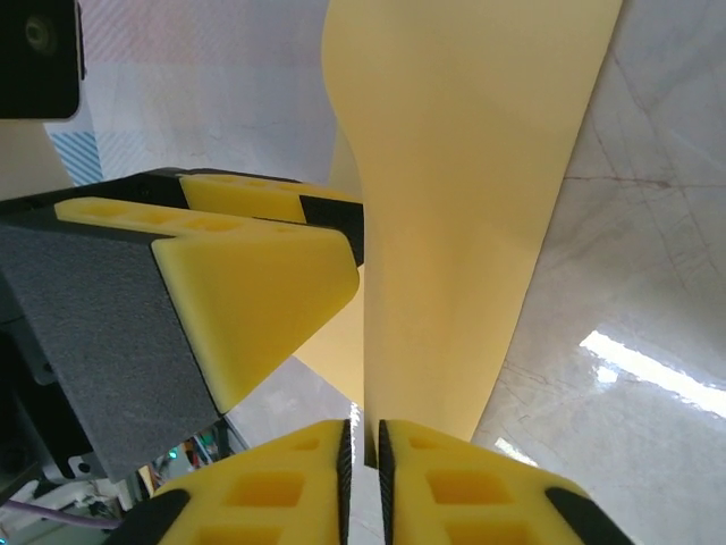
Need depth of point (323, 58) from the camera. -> 17.5 cm
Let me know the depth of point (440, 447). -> 7.5 cm
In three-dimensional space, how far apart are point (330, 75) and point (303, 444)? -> 14.5 cm
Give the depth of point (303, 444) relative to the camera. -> 7.8 cm
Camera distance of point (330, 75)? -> 17.4 cm
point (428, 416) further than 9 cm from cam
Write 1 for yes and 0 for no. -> 1
